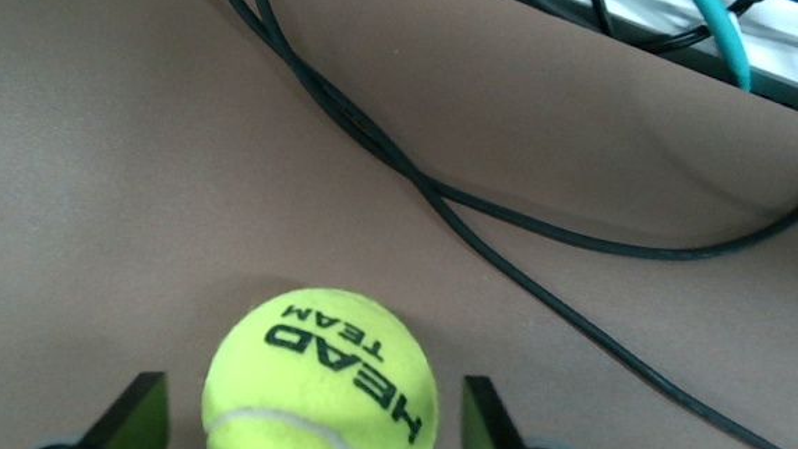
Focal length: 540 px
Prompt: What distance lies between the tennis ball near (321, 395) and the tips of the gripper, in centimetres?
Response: 3.6cm.

